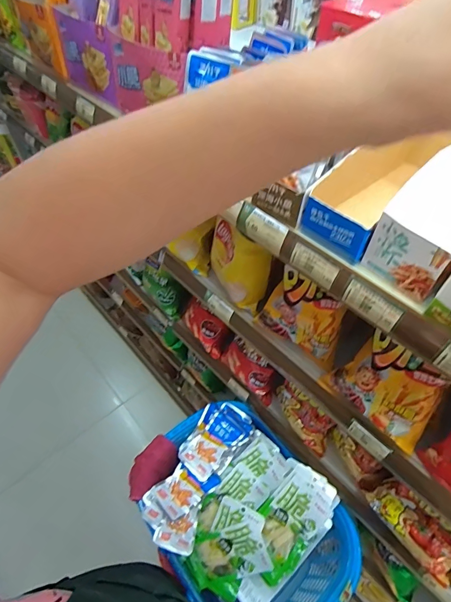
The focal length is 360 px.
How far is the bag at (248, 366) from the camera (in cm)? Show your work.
Endpoints: (226, 348), (272, 391)
Actual span ≈ 13.3 cm
Apparent span = √((272 - 226)² + (391 - 348)²) = 63 px
Depth = focal length · actual span / apparent span = 360 · 13.3 / 63 = 76.0 cm
